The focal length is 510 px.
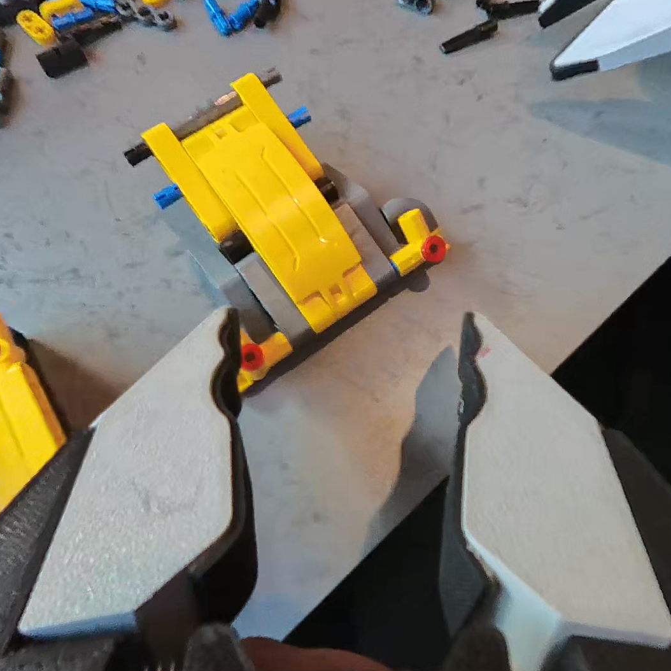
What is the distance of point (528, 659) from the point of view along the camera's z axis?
0.064 metres

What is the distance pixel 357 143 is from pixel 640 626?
174 millimetres

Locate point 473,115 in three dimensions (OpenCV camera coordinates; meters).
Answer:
(0.053, -0.083, 0.197)

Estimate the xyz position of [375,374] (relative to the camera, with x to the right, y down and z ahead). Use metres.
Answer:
(0.014, 0.013, 0.166)

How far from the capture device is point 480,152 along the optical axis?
7.56 inches

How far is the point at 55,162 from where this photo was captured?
194 mm

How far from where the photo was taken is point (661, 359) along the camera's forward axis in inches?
10.65

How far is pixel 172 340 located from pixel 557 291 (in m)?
0.131

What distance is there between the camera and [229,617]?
7.5cm

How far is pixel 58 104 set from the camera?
0.662 ft

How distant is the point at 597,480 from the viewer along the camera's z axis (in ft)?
0.257

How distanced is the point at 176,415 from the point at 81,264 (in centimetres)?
11.1

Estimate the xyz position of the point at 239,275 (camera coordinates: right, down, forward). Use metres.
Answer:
(-0.029, -0.018, 0.158)

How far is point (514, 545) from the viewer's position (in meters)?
0.069

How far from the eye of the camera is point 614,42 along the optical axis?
0.548ft
